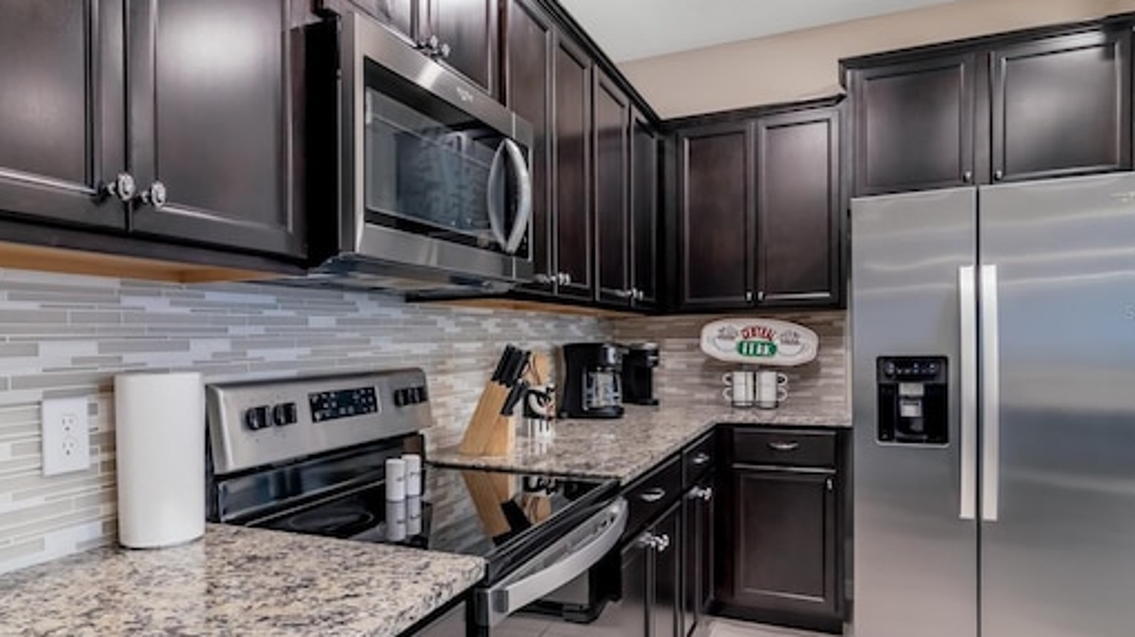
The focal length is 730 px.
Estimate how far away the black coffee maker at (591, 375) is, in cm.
310.2
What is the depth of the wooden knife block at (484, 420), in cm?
218.9
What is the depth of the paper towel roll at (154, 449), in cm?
123.2
